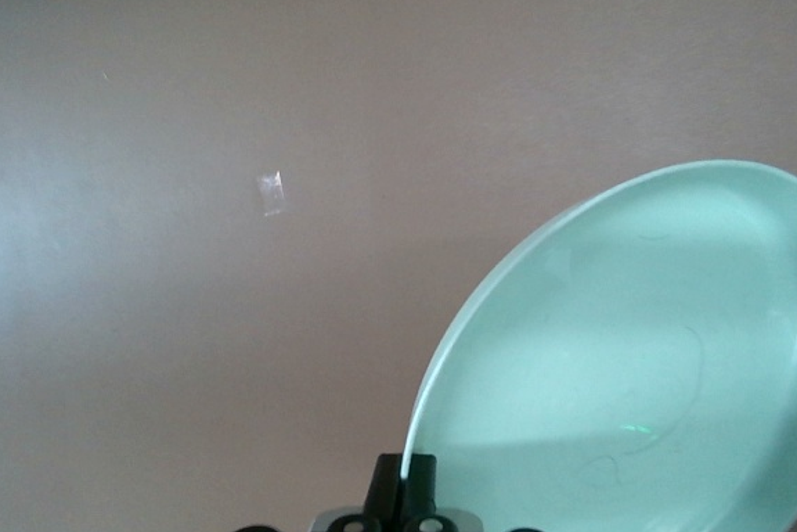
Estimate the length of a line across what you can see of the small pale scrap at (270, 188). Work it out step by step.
Real size: about 3.0 cm
Opposite edges: (267, 173), (277, 212)
Size in pixels = sqrt((277 - 267)^2 + (212 - 173)^2) = 40 px
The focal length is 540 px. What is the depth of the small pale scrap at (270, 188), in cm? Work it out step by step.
Distance = focal length * real size / size in pixels = 540 * 3.0 / 40 = 40.5 cm
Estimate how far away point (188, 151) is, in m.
0.44
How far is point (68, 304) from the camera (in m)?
0.55
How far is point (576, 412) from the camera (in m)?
0.17
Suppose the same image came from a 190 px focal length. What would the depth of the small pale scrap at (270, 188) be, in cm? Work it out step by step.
Distance = focal length * real size / size in pixels = 190 * 3.0 / 40 = 14.2 cm
